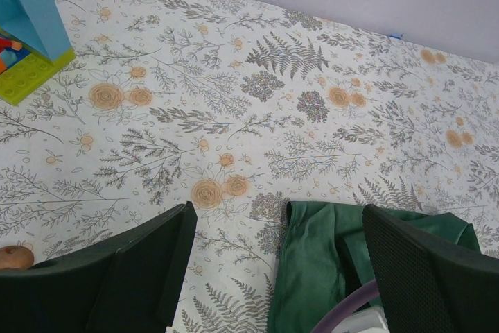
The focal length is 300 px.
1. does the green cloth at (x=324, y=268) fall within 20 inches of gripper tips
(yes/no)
Yes
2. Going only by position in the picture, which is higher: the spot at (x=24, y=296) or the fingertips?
The fingertips
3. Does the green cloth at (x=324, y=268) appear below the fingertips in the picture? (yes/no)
Yes
